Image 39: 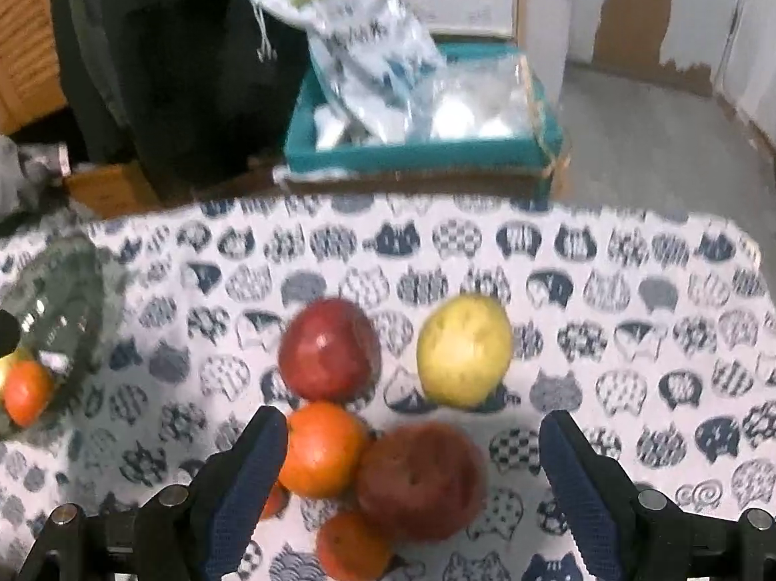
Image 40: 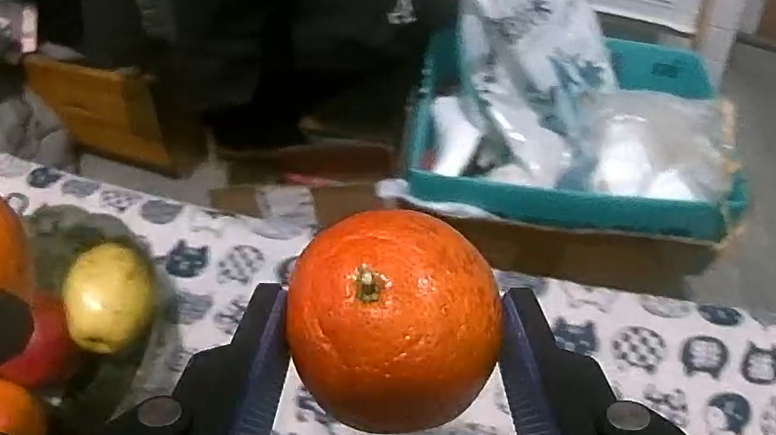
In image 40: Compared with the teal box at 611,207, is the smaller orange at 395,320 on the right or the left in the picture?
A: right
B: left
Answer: B: left
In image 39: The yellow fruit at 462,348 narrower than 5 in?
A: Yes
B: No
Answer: A: Yes
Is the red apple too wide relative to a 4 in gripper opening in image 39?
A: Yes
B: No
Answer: B: No
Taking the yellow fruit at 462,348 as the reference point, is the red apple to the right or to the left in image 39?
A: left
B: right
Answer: A: left
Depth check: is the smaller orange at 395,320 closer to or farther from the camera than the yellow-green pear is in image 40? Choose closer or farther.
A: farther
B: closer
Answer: B: closer
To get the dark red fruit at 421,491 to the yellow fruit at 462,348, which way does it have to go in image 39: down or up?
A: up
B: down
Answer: A: up
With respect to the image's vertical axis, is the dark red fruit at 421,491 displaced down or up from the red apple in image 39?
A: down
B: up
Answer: A: down
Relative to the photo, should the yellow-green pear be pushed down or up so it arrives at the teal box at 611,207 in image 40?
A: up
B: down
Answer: A: up
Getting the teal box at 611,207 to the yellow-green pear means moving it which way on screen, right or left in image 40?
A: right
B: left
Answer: B: left
